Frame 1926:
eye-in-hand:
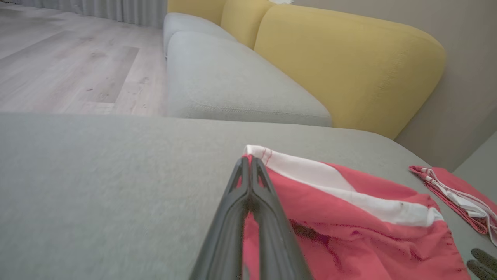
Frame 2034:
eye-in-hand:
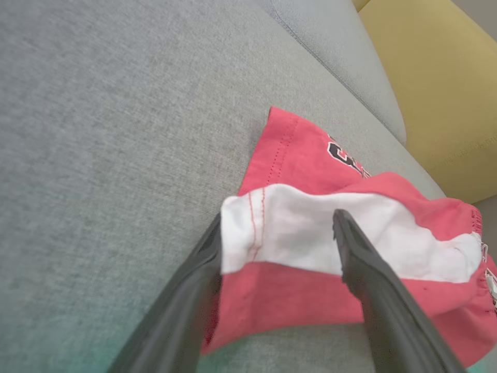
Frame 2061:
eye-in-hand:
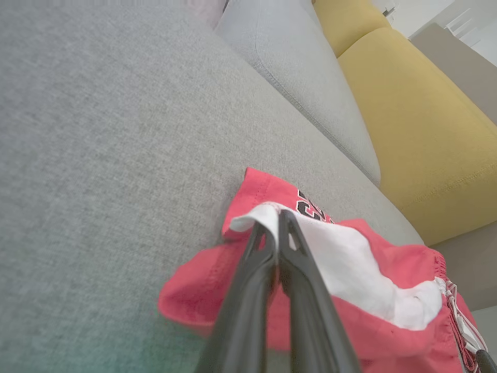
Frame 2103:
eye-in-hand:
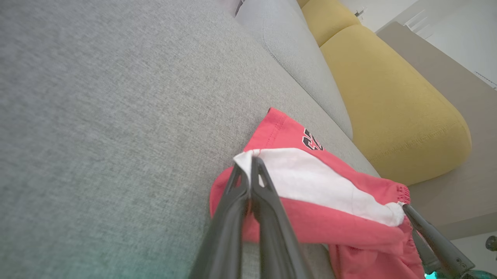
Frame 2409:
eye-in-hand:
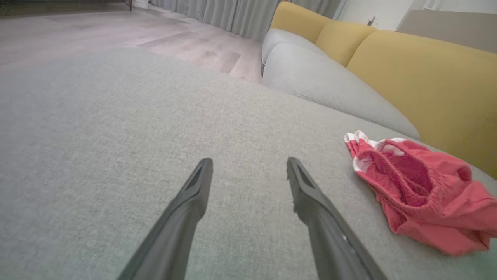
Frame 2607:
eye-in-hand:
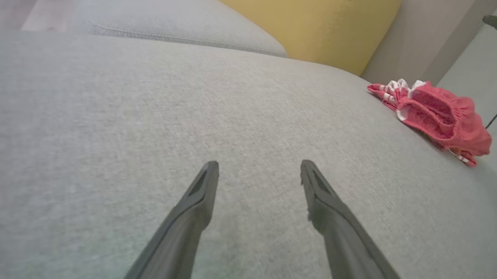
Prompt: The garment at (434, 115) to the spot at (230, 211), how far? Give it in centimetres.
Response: About 33.9 cm apart.

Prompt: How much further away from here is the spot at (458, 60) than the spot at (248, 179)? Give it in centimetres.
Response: It's 63.0 cm deeper.

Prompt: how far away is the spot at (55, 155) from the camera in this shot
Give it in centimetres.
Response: I'd estimate 10.8 cm.

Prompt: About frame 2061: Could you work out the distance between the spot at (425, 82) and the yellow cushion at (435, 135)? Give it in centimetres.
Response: Approximately 27.2 cm.

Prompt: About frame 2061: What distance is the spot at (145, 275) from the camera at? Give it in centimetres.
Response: Looks like 11.2 cm.

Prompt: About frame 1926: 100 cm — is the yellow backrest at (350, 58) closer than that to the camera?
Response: Yes.

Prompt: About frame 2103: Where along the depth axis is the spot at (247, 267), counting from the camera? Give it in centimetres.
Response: Close to 11.1 cm.

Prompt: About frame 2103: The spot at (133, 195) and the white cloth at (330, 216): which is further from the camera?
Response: The white cloth at (330, 216) is deeper.

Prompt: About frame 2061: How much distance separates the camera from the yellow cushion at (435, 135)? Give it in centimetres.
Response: About 72.5 cm from the camera.

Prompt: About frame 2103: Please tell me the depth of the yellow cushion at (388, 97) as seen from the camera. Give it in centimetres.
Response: Maybe 78.8 cm.

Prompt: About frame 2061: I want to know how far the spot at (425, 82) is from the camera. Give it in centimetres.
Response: 86.7 cm from the camera.

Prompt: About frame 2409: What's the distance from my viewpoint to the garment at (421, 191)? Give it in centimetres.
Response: The camera is 18.5 cm from the garment at (421, 191).

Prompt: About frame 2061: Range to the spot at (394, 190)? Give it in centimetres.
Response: Roughly 74.5 cm.

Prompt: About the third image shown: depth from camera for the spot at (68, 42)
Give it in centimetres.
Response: Close to 14.3 cm.

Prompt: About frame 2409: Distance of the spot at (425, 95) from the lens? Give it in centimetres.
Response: Looks like 75.4 cm.

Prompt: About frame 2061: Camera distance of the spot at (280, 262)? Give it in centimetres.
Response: The spot at (280, 262) sits about 8.0 cm away.

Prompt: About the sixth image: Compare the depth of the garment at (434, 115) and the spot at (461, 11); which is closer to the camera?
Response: The garment at (434, 115) is nearer the lens.

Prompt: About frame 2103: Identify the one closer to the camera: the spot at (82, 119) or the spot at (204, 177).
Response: The spot at (82, 119) is closest.

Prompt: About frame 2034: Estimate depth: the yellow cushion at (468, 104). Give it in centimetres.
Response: Looks like 62.4 cm.

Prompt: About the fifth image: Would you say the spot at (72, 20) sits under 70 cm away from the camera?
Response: No.

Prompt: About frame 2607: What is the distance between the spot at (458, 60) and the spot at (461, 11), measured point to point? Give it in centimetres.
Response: I get 29.9 cm.

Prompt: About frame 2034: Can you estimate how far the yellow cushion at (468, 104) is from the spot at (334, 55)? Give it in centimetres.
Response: My estimate is 44.2 cm.

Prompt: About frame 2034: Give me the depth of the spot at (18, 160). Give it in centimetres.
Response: Close to 8.5 cm.

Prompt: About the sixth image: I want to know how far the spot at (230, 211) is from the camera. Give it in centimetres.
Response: Roughly 11.5 cm from the viewpoint.

